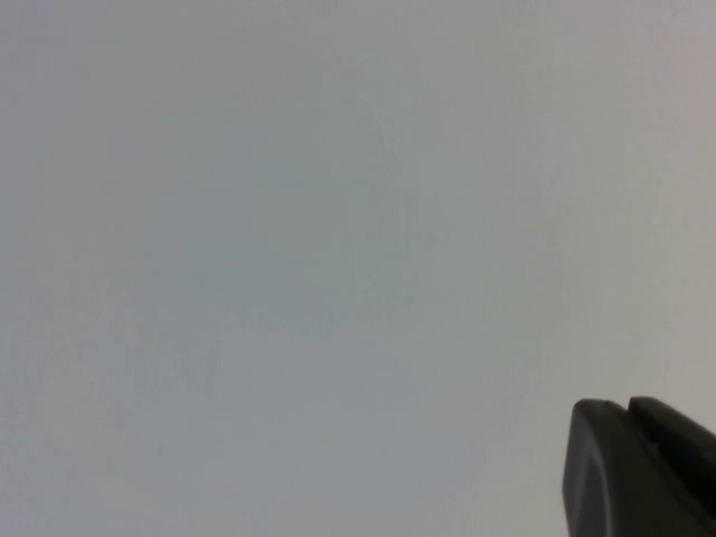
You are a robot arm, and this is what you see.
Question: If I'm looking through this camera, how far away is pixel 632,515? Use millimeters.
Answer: 76 mm

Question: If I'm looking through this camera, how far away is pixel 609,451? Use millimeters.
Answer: 92 mm

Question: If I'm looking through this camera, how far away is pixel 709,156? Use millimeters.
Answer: 381 mm

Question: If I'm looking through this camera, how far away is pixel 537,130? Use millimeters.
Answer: 384 mm

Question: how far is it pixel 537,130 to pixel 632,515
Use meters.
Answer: 0.335 m

